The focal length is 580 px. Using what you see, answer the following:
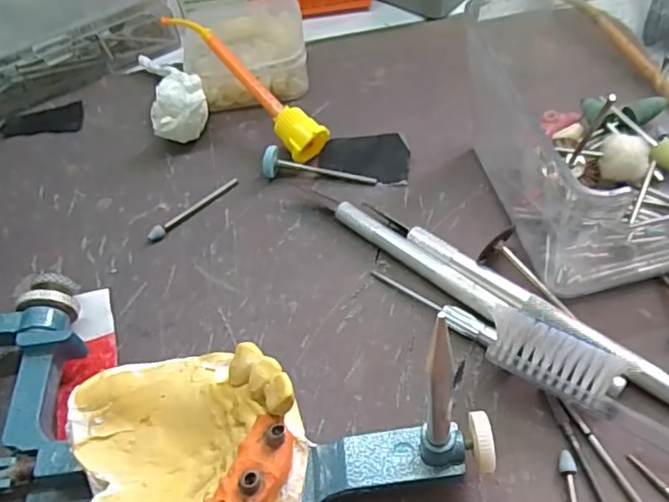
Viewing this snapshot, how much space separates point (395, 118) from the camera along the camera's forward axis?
10.12 inches

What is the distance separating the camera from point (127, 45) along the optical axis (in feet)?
1.01

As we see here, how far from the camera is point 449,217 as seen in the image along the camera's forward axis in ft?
0.73

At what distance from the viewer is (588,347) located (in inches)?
6.28

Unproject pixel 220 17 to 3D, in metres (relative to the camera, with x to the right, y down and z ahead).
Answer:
(-0.055, -0.114, 0.290)

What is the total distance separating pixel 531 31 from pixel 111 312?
0.22m

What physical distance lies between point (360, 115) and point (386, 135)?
19 mm

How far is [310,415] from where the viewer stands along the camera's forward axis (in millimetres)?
181

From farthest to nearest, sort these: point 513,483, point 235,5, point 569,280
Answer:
point 235,5 > point 569,280 > point 513,483

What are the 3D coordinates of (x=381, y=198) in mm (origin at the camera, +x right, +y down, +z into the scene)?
(19, -21, 231)

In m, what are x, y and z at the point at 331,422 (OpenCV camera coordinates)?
(-0.001, 0.054, 0.179)

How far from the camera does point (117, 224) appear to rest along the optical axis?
24.0 cm

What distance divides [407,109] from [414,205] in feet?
0.19

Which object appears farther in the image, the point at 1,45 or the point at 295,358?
the point at 1,45

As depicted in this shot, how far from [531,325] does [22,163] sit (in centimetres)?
23.1

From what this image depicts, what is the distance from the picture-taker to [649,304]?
190mm

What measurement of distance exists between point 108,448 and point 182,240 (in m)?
0.10

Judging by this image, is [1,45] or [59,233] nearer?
[59,233]

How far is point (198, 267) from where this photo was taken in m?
0.22

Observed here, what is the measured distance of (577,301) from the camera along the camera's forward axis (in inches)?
7.52

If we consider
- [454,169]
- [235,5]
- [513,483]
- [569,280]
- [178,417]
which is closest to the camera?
[178,417]

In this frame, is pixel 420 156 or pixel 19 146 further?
pixel 19 146

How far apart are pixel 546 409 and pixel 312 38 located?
0.708 feet
